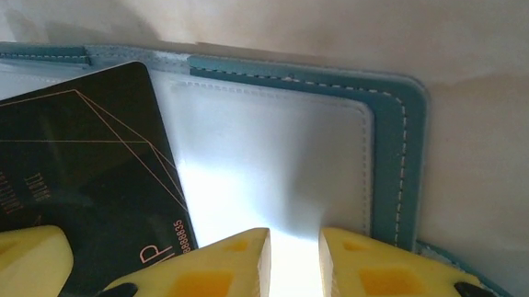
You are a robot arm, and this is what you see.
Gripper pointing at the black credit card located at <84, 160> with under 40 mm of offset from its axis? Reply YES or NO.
NO.
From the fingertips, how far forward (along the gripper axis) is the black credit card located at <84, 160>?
The approach-axis offset between the TCP and the black credit card located at <84, 160> is 10 mm.
